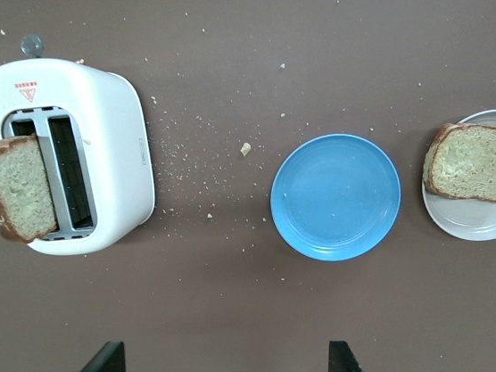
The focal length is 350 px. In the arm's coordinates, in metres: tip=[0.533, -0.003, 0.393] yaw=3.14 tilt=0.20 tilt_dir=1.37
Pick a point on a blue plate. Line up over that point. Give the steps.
Blue plate: at (334, 192)
Going straight down, the gripper lands at: (252, 186)
Offset right in the image ≈ 0.129 m
Offset up in the image ≈ -0.011 m
Image right, in the arm's axes = (cos(yaw), sin(yaw)) = (cos(3.14), sin(3.14)) = (-1.000, 0.002)
Image up, in the arm's axes = (-sin(yaw), cos(yaw)) = (-0.002, -1.000)
Move = offset right · image right + offset up · image up = 0.129 · (-1.000, 0.002) + (-0.011) · (-0.002, -1.000) = (-0.129, 0.011) m
Target = tip + move = (0.533, -0.003) + (-0.129, 0.011) = (0.404, 0.008) m
Distance to move = √((-0.129)² + 0.011²) = 0.129 m
Already lined up (within 0.02 m)? 0.129 ≥ 0.02, so no
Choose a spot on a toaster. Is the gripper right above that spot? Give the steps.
Toaster: at (81, 109)
Going straight down, the gripper lands at: (252, 186)
Offset right in the image ≈ -0.176 m
Offset up in the image ≈ 0.118 m
Image right, in the arm's axes = (cos(yaw), sin(yaw)) = (cos(3.14), sin(3.14)) = (-1.000, 0.002)
Image up, in the arm's axes = (-sin(yaw), cos(yaw)) = (-0.002, -1.000)
Move = offset right · image right + offset up · image up = -0.176 · (-1.000, 0.002) + 0.118 · (-0.002, -1.000) = (0.176, -0.118) m
Target = tip + move = (0.533, -0.003) + (0.176, -0.118) = (0.709, -0.121) m
Distance to move = √(0.176² + (-0.118)²) = 0.212 m
Lined up (within 0.02 m)? 0.212 ≥ 0.02, so no
